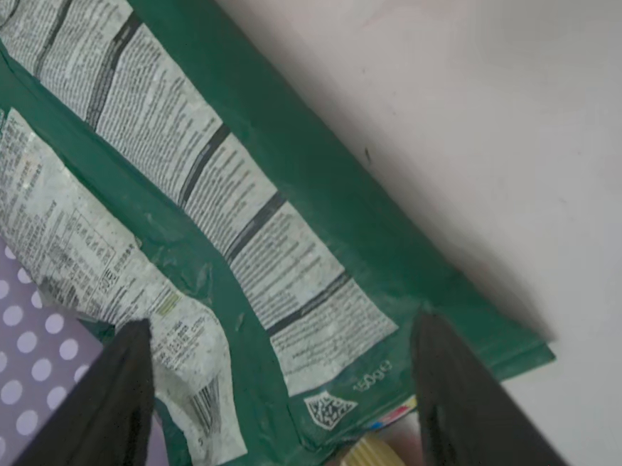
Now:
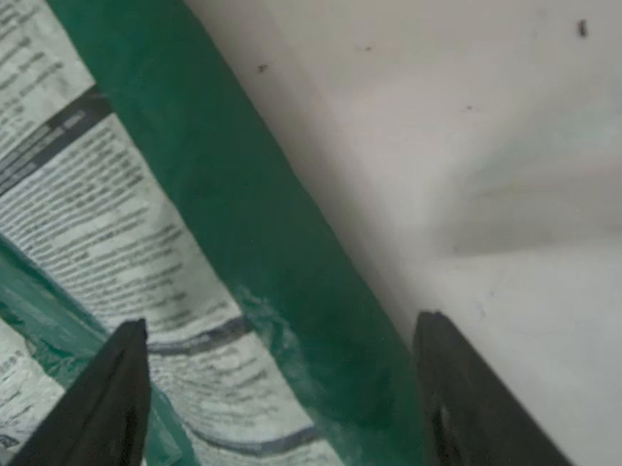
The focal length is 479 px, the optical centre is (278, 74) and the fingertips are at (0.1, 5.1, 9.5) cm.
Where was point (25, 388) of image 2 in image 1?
[138, 275]
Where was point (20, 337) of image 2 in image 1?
[131, 233]
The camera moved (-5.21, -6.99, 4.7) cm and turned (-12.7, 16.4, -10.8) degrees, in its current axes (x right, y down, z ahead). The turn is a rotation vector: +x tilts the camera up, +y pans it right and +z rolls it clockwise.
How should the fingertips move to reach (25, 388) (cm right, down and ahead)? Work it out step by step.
Match in image 1: (138, 275)
Lens distortion: small
Corrected for the turn = (138, 275) rotated by (12.7, -16.4, 10.8) degrees = (-44, 134)
Parallax in y = 134 - 388 = -254 px
Pixels from centre = 134 - 74 = 60 px
Depth = (focal length * move down - pixels from centre * move ahead) / parallax = (479 * (-6.99) - 60 * 4.7) / (-254) = (-3348.21 - 282) / (-254) = -3630.21 / (-254) = 14.3 cm
Right of the camera: about -7.6 cm
Down from the camera: about 8.8 cm
From the fingertips = (right, down, depth) - fingertips = (-7.6, 8.8, 14.3) - (0.1, 5.1, 9.5) = (-7.7, 3.7, 4.8) cm
Between the fingers? no
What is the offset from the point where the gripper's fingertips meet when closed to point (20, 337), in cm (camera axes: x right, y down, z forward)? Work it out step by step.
Match in image 1: (131, 233)
Lens distortion: small
Corrected for the turn = (131, 233) rotated by (12.7, -16.4, 10.8) degrees = (-49, 89)
Parallax in y = 89 - 337 = -248 px
Pixels from centre = 89 - 74 = 15 px
Depth = (focal length * move down - pixels from centre * move ahead) / parallax = (479 * (-6.99) - 15 * 4.7) / (-248) = (-3348.21 - 70.5) / (-248) = -3418.71 / (-248) = 13.8 cm
Right of the camera: about -7.4 cm
Down from the camera: about 7.1 cm
From the fingertips = (right, down, depth) - fingertips = (-7.4, 7.1, 13.8) - (0.1, 5.1, 9.5) = (-7.5, 2.0, 4.3) cm
Between the fingers? no
